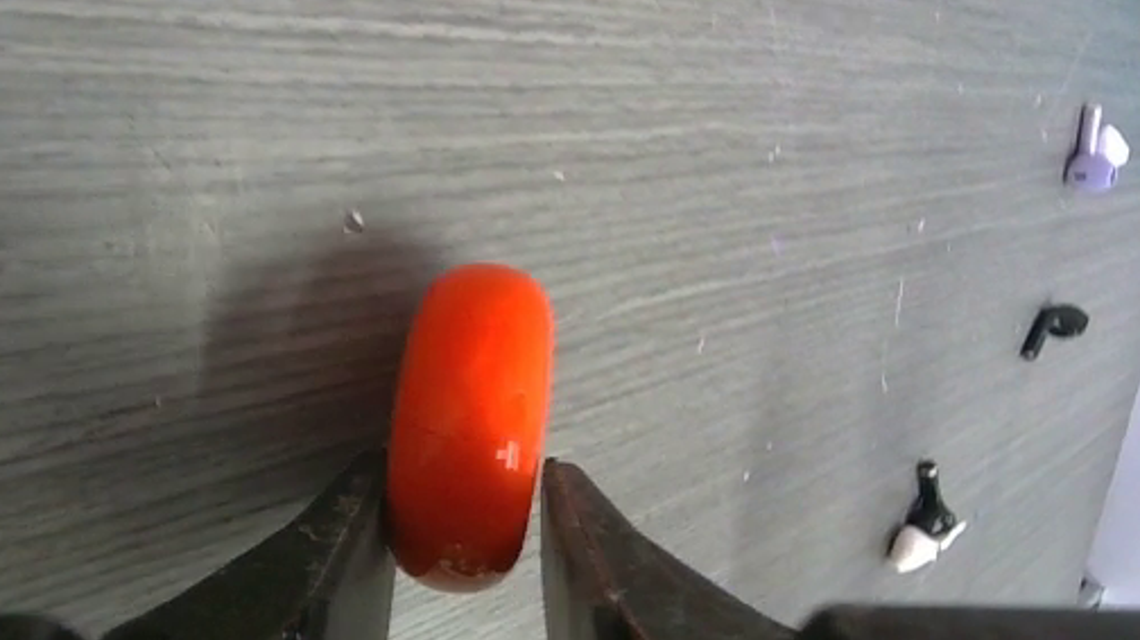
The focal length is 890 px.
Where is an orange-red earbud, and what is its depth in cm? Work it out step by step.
Position in the image: (469, 419)
Endpoints: (445, 589), (492, 264)
Size in pixels = √((492 - 445)² + (589 - 264)²) = 328 px
Physical size ≈ 4.8 cm
Distance from the camera = focal length × physical size / size in pixels = 890 × 4.8 / 328 = 13.0 cm
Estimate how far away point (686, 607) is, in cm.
8.4
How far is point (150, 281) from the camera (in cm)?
11.8
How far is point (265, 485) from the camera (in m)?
0.138
